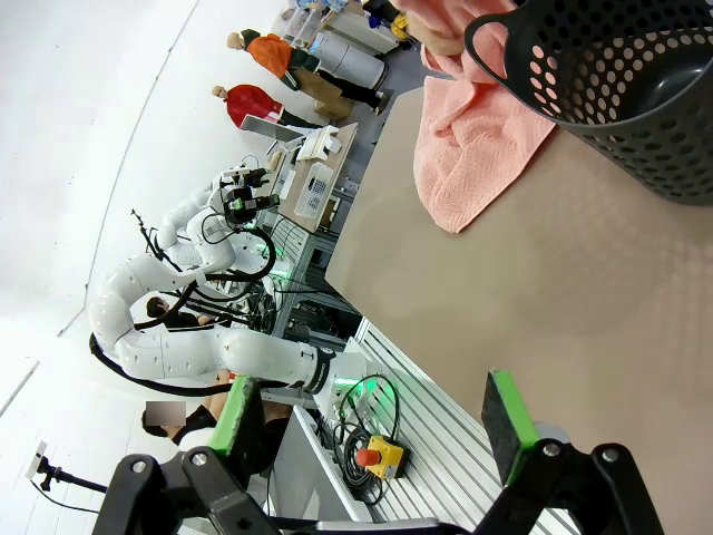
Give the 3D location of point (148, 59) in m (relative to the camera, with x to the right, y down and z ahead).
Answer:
(-1.894, -1.931, 2.940)

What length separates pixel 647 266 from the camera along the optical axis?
1.159ft

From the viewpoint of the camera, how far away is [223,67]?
320.7 centimetres

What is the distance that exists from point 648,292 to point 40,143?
421.2cm

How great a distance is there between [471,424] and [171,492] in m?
0.695

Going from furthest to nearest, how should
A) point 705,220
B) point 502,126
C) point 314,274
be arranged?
point 314,274, point 502,126, point 705,220

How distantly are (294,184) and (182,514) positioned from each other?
209.6 cm

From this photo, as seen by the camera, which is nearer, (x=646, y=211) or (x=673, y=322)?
(x=673, y=322)

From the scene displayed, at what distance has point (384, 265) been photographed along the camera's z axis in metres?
0.880

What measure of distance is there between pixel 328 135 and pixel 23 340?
311.1 cm

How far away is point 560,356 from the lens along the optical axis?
42.6 cm

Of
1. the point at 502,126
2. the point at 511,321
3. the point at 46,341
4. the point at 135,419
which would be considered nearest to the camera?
the point at 511,321

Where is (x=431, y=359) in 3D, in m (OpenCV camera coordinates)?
(0.119, 0.140, 0.640)

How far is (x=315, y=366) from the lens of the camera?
1007 mm

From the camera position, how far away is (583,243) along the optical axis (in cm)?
44.3

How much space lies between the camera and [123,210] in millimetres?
3230

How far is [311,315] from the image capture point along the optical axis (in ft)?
8.572

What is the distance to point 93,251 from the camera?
3.212m

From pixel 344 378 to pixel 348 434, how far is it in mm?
160

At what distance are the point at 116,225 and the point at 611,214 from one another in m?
3.816

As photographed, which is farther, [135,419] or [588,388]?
[135,419]

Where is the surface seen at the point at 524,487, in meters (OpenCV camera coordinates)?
(0.039, 0.051, 0.081)
